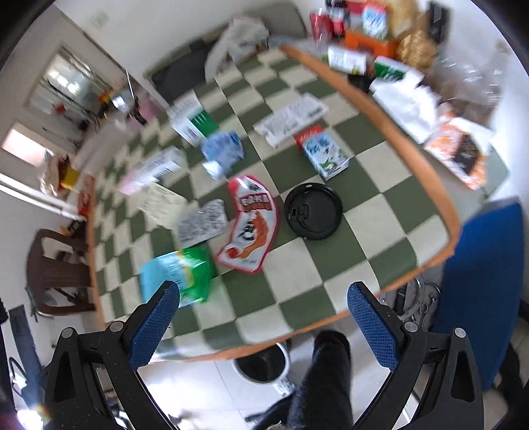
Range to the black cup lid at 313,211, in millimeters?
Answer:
304mm, roughly.
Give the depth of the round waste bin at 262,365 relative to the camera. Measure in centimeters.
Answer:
80.6cm from the camera.
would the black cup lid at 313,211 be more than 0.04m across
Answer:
yes
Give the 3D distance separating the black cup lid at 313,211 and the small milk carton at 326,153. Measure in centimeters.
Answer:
Around 10.0cm.
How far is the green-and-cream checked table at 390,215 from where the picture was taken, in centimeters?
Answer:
About 27.0cm from the camera.
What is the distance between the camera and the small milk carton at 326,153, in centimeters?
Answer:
I'd estimate 30.8cm.
